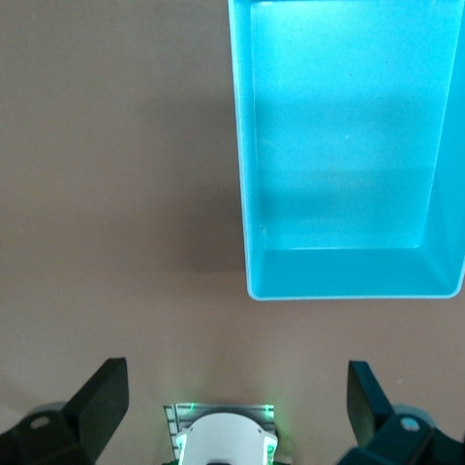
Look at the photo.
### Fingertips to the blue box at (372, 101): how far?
Around 35.8 centimetres.

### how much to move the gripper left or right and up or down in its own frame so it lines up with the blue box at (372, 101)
13.4 centimetres right and 17.9 centimetres up.

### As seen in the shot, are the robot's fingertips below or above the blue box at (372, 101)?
Below.

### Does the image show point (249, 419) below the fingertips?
Yes.

